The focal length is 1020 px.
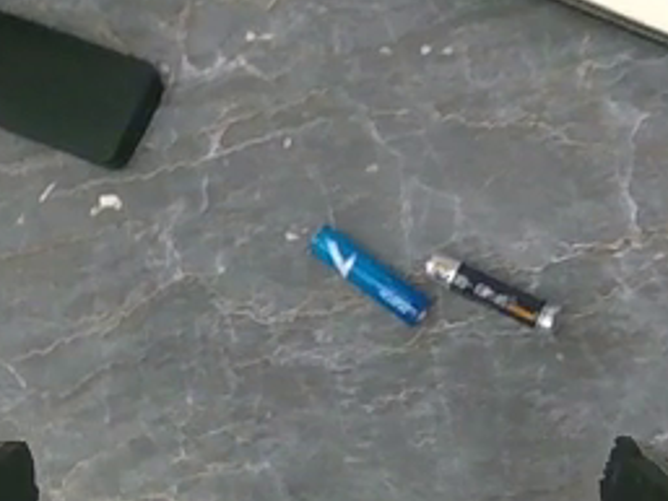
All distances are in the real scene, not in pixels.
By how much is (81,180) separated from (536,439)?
0.571 ft

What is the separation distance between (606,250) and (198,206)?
0.433ft

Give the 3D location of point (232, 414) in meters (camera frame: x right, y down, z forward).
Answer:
(-0.032, 0.052, 0.316)

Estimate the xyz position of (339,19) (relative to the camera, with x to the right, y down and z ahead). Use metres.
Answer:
(0.002, -0.078, 0.354)

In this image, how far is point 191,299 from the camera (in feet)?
1.082

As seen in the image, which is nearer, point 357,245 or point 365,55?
point 357,245

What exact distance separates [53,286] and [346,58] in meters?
0.125

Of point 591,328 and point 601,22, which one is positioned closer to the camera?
point 591,328

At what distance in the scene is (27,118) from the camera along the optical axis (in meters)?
0.350

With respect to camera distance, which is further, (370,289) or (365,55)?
(365,55)

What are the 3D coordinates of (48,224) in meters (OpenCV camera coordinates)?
(-0.097, -0.008, 0.346)

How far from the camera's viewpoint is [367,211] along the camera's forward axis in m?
0.330

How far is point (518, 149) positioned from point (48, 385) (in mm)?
170

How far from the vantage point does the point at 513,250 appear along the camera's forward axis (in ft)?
1.047

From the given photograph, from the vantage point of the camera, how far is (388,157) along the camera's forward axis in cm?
33.5

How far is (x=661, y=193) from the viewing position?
1.044 feet

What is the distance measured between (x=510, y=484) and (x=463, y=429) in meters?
0.021

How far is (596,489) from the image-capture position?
0.293 m

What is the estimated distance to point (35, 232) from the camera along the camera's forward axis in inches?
13.62

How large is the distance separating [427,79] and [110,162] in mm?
109

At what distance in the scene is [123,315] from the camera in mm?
332
